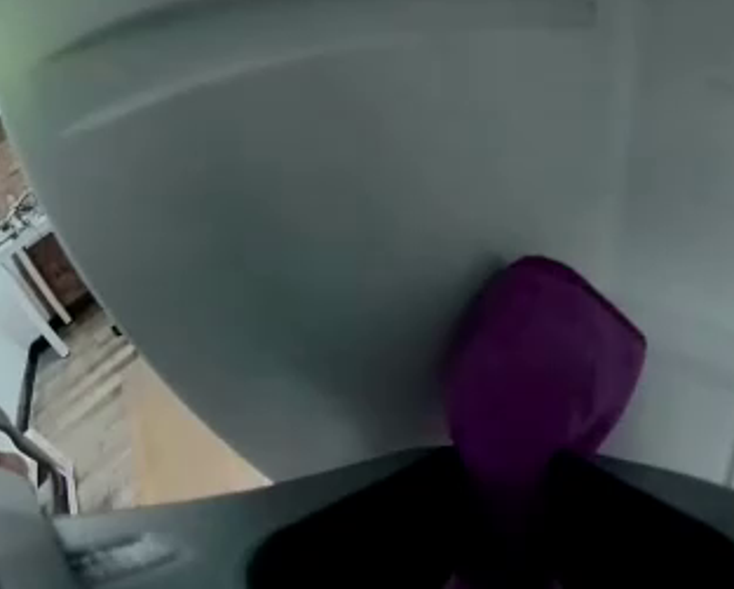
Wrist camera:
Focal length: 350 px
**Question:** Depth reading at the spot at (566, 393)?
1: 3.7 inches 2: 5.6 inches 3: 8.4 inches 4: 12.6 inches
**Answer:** 1

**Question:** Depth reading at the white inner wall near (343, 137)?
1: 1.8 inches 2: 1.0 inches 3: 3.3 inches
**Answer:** 3

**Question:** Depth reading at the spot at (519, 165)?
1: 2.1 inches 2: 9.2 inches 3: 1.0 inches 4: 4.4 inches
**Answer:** 4

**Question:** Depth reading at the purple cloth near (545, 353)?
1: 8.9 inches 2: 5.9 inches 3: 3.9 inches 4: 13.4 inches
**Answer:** 3

